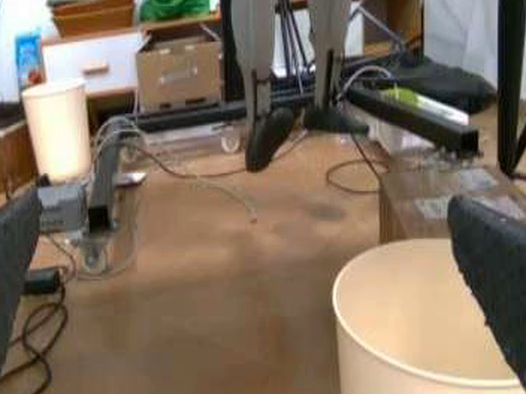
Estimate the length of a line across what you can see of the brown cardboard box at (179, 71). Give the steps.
Actual size ≈ 34.9 cm
Edge pixels: (138, 77), (219, 67)
Size in pixels = √((219 − 138)² + (77 − 67)²) = 82 px
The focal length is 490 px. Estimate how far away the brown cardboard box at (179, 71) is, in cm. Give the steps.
Depth = focal length × actual size ÷ size in pixels = 490 × 34.9 ÷ 82 = 208.5 cm
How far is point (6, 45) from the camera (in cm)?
249.6
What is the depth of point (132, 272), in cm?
122.6
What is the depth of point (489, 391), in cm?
38.7
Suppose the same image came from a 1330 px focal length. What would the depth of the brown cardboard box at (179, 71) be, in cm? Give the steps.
Depth = focal length × actual size ÷ size in pixels = 1330 × 34.9 ÷ 82 = 566.1 cm
